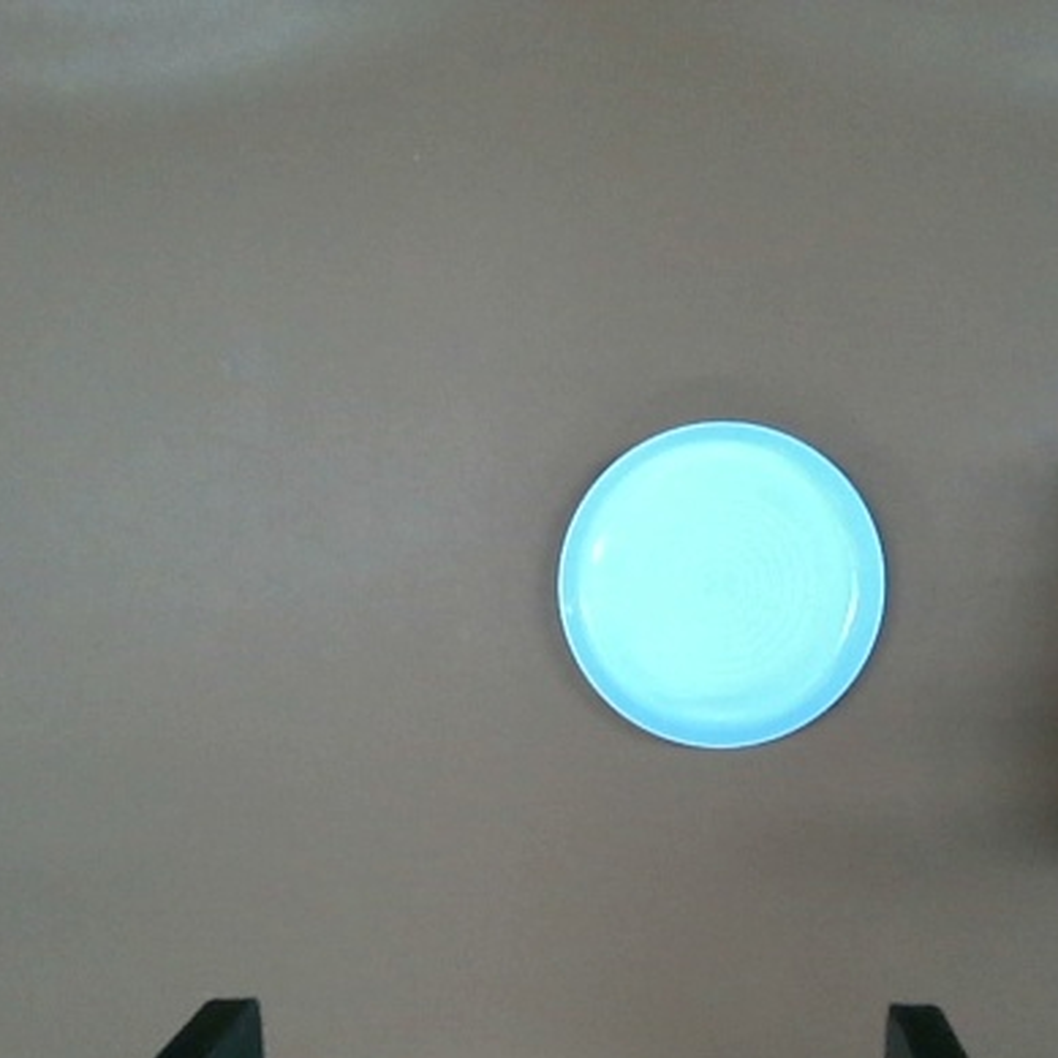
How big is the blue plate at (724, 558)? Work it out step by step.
Physical size ≈ 18.6 cm
Edge pixels: (720, 422), (720, 746)
Apparent size = 746 − 422 = 324 px
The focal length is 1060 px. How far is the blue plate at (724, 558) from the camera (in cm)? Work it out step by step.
Depth = focal length × physical size / apparent size = 1060 × 18.6 / 324 = 60.9 cm
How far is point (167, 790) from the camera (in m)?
0.64
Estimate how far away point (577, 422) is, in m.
0.62
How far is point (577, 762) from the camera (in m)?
0.63
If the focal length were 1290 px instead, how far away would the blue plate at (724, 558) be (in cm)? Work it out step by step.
Depth = focal length × physical size / apparent size = 1290 × 18.6 / 324 = 74.1 cm
